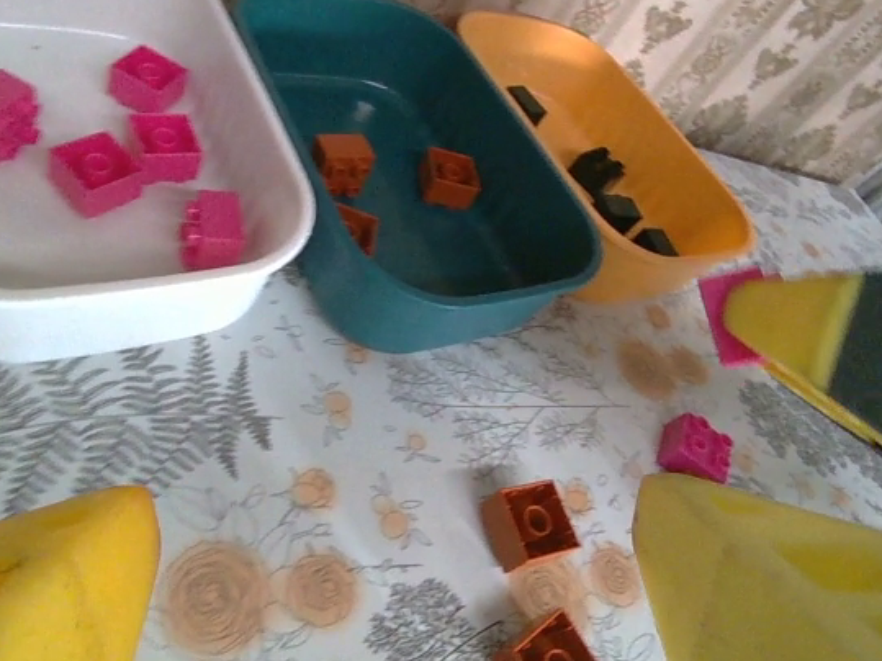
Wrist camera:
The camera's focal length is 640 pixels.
Q: Should a centred tool travel towards or away from the left side of the frame to grab the white tray at column 18, row 319?
A: Towards.
Q: Using clock directions with 12 straight ahead, is the orange tray at column 673, row 270 nearer 3 o'clock or 9 o'clock for someone behind the camera facing the same way?
A: 3 o'clock.
Q: Assuming x increases rightward, does the white tray at column 18, row 319 have a larger x-coordinate than the image's centre pixel?
A: No.
